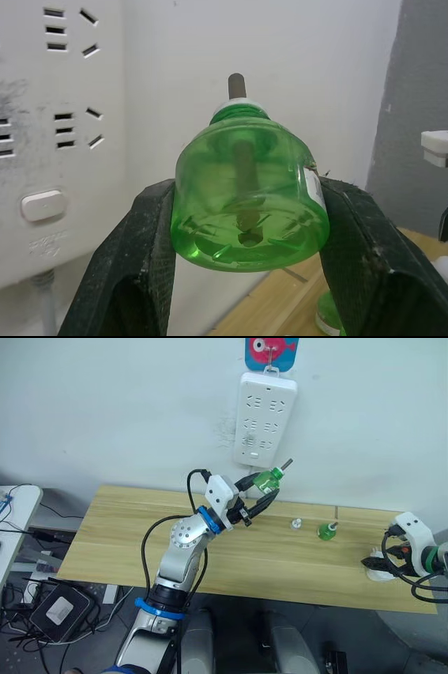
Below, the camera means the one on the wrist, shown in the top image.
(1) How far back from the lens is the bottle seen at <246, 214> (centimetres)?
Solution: 7.4 centimeters
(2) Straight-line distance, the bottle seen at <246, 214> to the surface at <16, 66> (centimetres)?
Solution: 11.4 centimeters
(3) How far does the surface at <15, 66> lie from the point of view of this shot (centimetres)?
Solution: 12.2 centimeters
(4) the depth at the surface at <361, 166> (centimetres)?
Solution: 66.3 centimeters
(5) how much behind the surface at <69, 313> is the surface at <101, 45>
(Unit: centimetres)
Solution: 9.1 centimeters
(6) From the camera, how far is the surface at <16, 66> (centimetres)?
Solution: 12.2 centimeters
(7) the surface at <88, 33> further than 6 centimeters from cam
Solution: Yes
